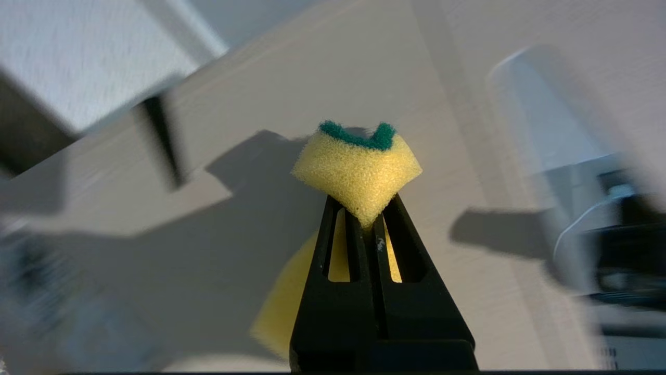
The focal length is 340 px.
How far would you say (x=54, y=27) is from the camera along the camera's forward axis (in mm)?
315

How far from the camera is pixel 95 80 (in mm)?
328

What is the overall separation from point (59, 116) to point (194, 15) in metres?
0.172

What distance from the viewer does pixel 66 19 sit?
32.4 cm

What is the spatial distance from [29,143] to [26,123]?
0.029m

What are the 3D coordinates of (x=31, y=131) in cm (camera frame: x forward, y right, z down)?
(31.8, -29.0, -5.9)

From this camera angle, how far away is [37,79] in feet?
0.971

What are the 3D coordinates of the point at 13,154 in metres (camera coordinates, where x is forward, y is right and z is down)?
(0.353, -0.341, -0.041)

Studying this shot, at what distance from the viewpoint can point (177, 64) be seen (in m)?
0.391

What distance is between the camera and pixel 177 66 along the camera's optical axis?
1.281 feet

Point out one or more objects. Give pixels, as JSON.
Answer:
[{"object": "board", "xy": [468, 260]}, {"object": "folded sponge", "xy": [359, 166]}]

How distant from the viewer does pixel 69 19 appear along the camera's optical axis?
0.326 m

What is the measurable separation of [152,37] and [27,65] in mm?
123

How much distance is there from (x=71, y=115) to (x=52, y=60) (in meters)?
0.054

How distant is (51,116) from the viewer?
0.300 meters
